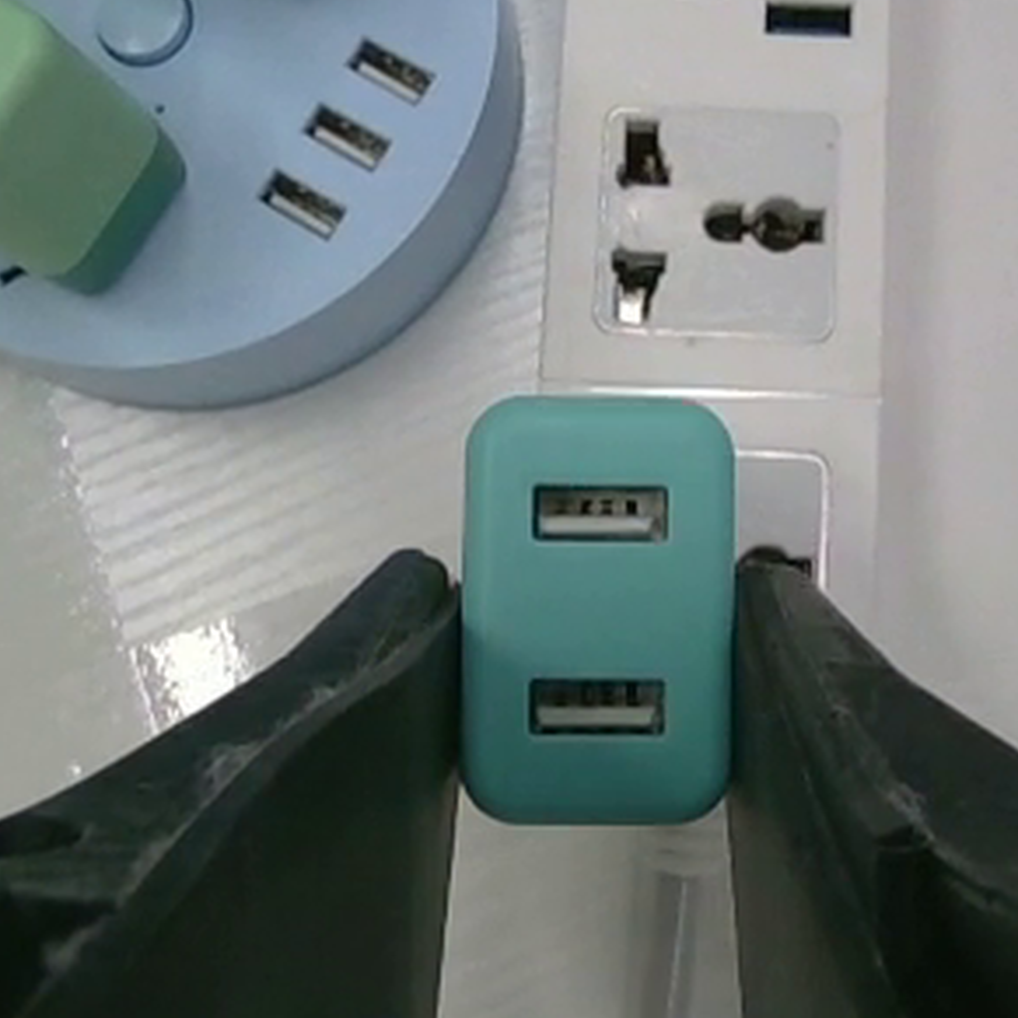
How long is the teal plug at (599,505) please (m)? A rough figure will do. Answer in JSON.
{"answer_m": 0.04}

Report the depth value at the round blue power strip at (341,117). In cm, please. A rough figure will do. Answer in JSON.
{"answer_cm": 20}

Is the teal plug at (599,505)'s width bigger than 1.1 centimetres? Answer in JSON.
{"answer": true}

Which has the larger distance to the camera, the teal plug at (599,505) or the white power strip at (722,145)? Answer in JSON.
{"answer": "white power strip"}

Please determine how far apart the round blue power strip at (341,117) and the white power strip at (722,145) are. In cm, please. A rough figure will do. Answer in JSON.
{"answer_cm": 6}

